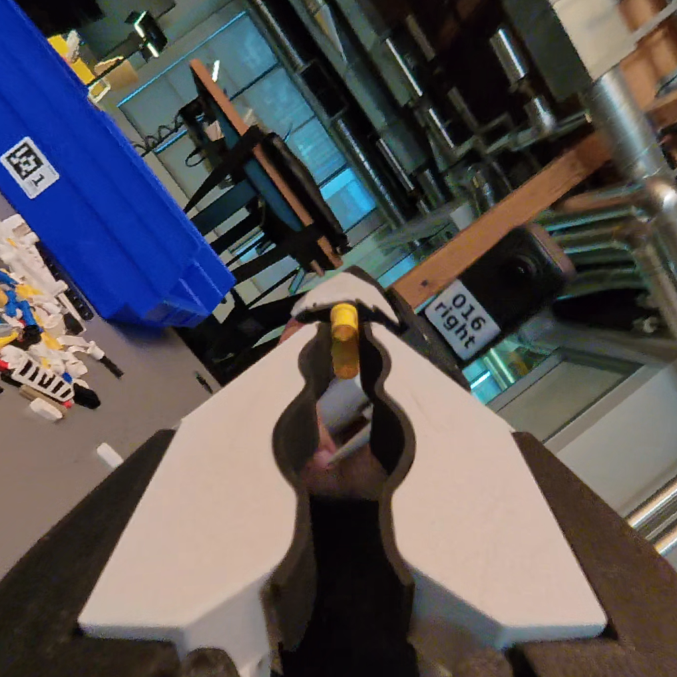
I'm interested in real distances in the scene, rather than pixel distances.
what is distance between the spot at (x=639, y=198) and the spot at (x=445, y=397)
2880 millimeters

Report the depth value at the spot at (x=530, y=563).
69 millimeters

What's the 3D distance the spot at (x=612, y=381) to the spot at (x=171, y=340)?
3500 millimeters

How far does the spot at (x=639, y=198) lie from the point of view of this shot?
2532 millimeters

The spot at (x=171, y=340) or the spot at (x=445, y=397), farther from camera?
the spot at (x=171, y=340)

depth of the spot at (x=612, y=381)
3474 millimeters

